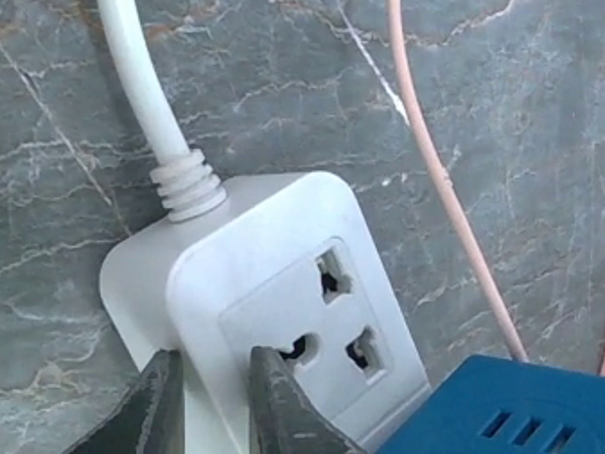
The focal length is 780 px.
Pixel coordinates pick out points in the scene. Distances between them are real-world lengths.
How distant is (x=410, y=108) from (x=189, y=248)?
0.10 meters

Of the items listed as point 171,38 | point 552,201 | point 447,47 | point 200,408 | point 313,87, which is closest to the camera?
point 200,408

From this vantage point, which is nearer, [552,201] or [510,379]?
[510,379]

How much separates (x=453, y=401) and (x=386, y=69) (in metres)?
0.09

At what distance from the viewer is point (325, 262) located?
16.1 cm

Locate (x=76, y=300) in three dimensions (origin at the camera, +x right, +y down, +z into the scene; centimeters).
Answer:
(-4.9, 1.6, 16.3)

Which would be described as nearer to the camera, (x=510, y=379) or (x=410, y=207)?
(x=510, y=379)

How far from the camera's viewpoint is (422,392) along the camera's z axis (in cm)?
17.7

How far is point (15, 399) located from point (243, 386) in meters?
0.05

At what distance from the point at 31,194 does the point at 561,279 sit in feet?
0.66

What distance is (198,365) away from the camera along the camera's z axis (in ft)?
0.46

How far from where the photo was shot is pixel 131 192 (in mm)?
167

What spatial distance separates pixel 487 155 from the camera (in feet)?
0.81

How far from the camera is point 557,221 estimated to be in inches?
10.97

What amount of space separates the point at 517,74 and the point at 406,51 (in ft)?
0.16

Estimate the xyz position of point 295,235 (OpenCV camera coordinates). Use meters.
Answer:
(-0.002, 0.002, 0.151)

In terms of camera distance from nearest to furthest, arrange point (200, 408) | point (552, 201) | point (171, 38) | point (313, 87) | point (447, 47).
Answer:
point (200, 408) < point (171, 38) < point (313, 87) < point (447, 47) < point (552, 201)

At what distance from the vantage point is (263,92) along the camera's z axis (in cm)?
18.5

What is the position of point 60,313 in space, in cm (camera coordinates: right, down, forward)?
(-5.2, 1.8, 16.1)

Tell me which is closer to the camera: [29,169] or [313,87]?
[29,169]

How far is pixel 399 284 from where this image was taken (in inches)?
9.07

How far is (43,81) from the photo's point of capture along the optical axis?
0.15 metres

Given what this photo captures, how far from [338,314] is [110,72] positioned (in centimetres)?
6.8
